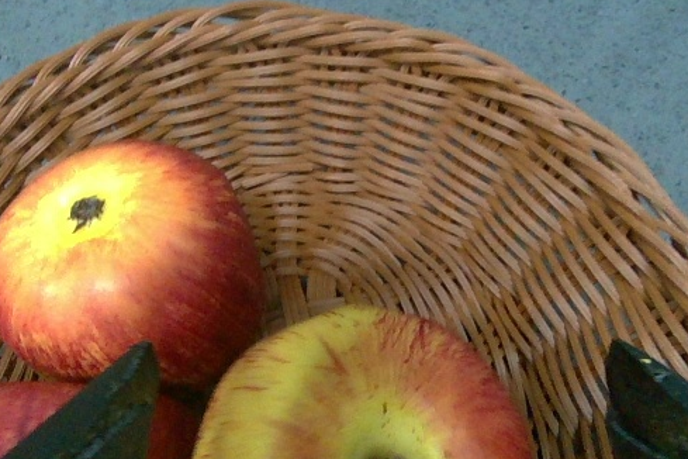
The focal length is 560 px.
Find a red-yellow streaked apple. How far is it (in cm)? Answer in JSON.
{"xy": [365, 451], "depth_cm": 11.2}
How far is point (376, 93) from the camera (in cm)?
19.2
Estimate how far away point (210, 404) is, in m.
0.134
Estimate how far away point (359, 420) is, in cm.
11.5
